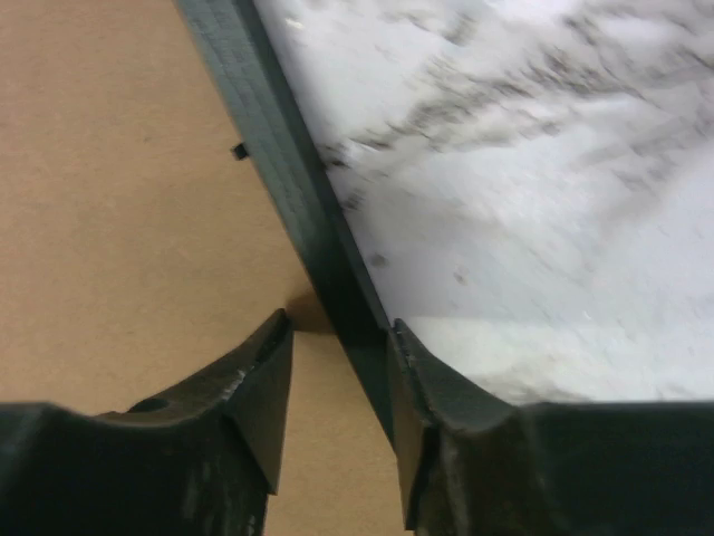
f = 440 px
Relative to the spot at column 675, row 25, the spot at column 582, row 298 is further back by 0.039 metres.
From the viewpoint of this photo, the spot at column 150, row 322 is 0.172 metres away.
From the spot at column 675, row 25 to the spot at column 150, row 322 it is 0.192 metres.
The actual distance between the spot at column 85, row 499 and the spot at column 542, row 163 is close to 0.130 metres.
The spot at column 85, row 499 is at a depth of 0.040 metres.
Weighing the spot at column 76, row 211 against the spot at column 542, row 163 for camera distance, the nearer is the spot at column 542, row 163.
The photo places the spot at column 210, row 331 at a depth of 0.170 metres.
